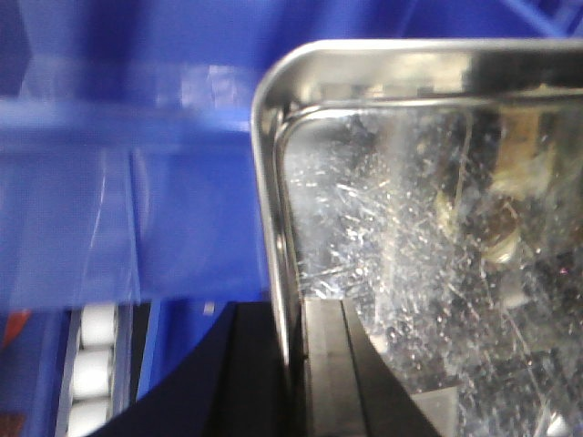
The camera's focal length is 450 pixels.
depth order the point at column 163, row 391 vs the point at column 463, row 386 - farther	The point at column 463, row 386.
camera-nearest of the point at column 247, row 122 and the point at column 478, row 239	The point at column 478, row 239.
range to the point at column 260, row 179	0.15 meters.
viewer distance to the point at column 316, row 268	0.15 meters.
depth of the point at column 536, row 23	0.40 meters.
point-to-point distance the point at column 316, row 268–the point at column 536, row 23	0.37 meters.
